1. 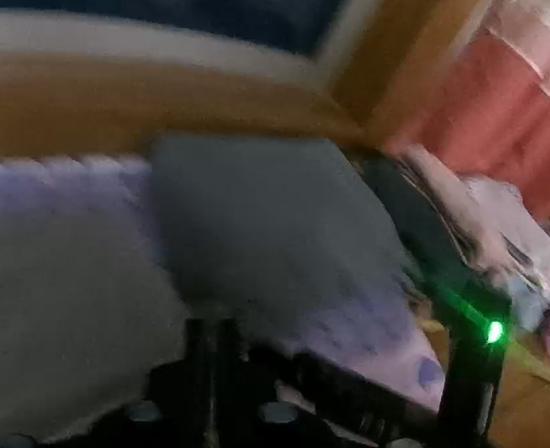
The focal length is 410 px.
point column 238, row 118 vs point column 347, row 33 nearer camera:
point column 238, row 118
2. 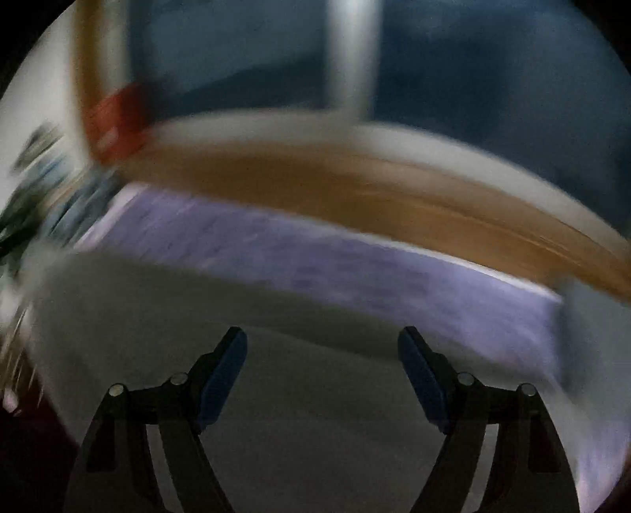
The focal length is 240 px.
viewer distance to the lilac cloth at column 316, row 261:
0.273 meters
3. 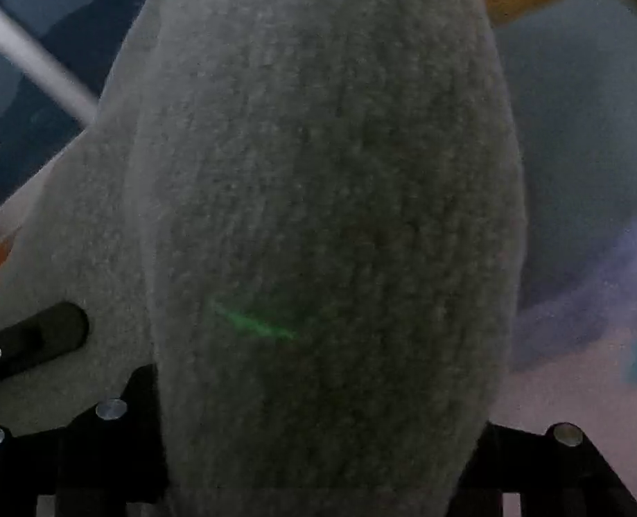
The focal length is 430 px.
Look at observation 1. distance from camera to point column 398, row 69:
0.533 meters
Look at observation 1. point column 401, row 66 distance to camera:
0.530 meters
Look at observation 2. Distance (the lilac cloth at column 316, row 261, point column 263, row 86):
0.315 meters
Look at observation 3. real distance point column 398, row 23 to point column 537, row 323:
0.164 meters
